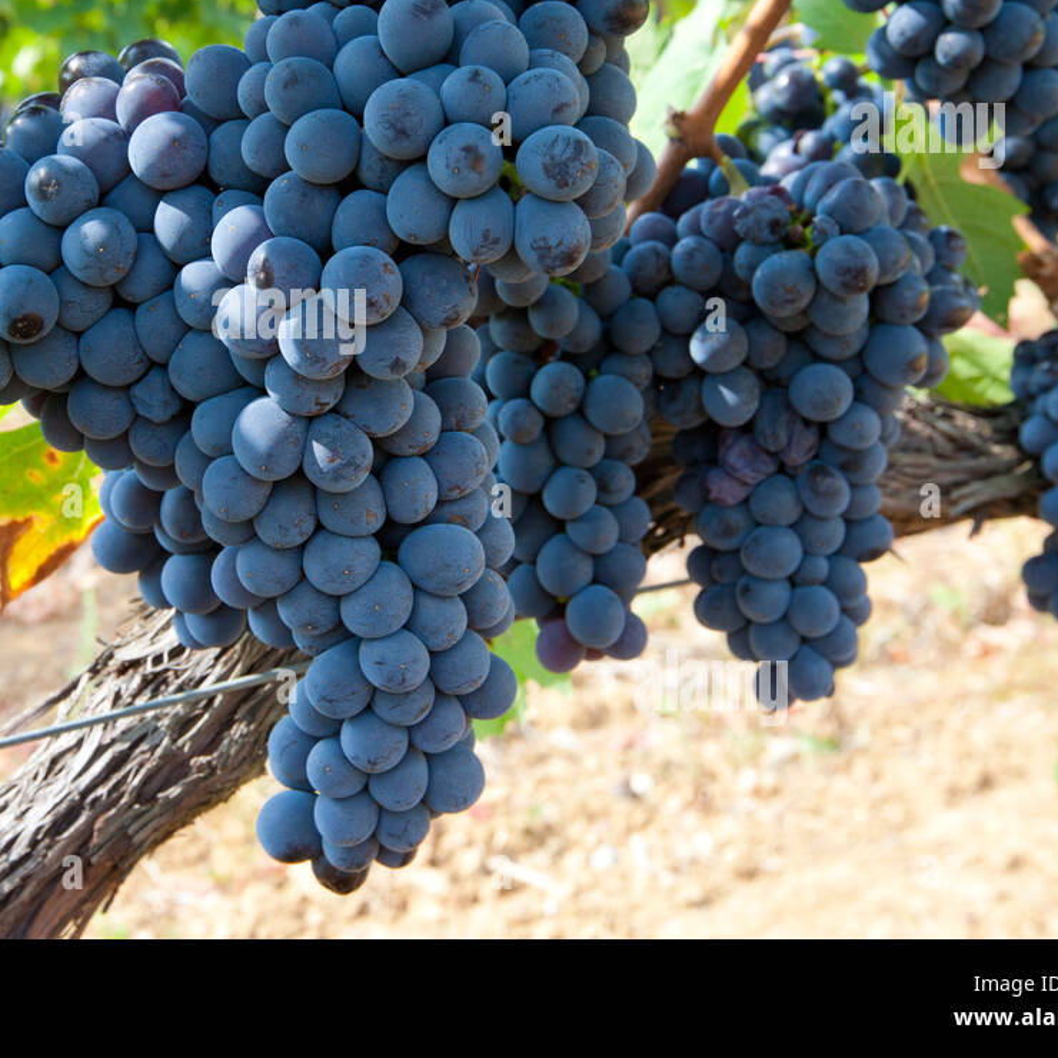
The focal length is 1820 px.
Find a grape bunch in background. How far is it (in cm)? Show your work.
Pixel: (791, 393)
Edge pixels: (777, 702), (807, 167)
Size in the image = √((807 − 777)² + (702 − 167)²) = 536 px
Actual size ≈ 14.5 cm
Distance = focal length × actual size / size in the image = 1820 × 14.5 / 536 = 49.2 cm
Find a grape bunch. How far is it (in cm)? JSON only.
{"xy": [398, 220], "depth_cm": 36.0}
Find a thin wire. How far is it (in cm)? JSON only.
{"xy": [42, 732], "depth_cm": 49.4}
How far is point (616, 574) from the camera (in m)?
0.48
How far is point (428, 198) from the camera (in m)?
0.36
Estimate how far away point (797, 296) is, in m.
0.47
